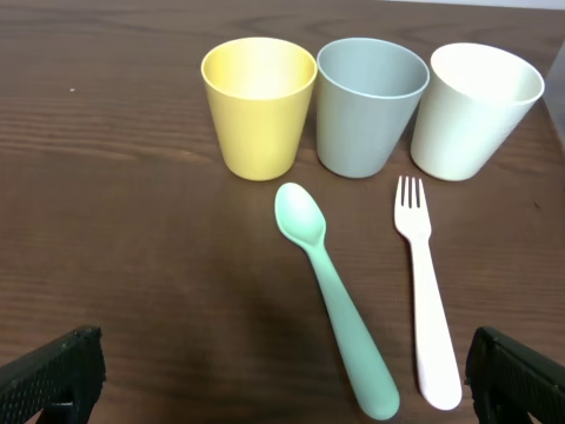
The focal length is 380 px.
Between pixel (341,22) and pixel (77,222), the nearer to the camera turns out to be pixel (77,222).
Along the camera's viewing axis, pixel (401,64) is 0.278 m out.
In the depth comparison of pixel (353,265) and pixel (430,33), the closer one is pixel (353,265).
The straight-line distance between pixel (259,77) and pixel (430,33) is 0.308 m.
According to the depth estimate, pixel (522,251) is 0.268 m from the camera.
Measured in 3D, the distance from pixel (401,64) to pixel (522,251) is 0.158 m.
